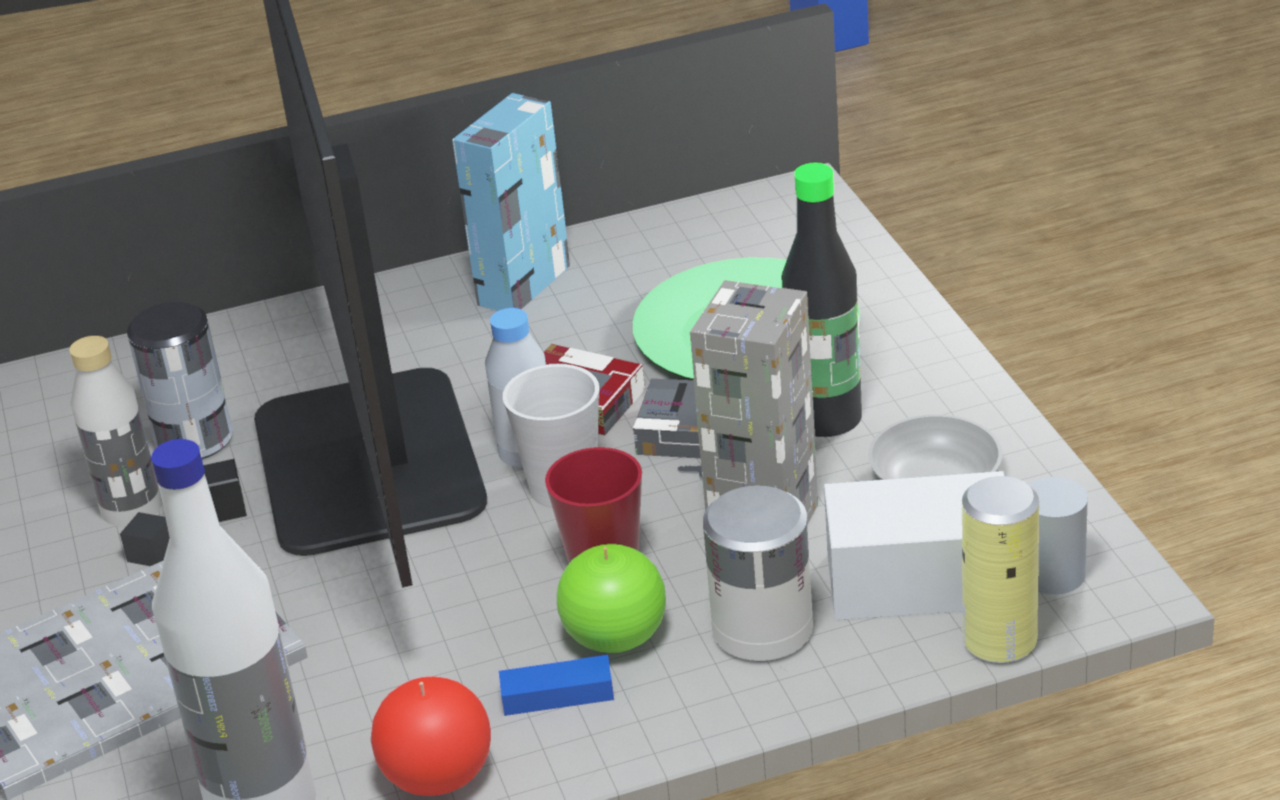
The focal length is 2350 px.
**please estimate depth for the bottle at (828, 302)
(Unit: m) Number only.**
1.85

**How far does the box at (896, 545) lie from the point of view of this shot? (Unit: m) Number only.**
1.69

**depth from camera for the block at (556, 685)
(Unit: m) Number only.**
1.67

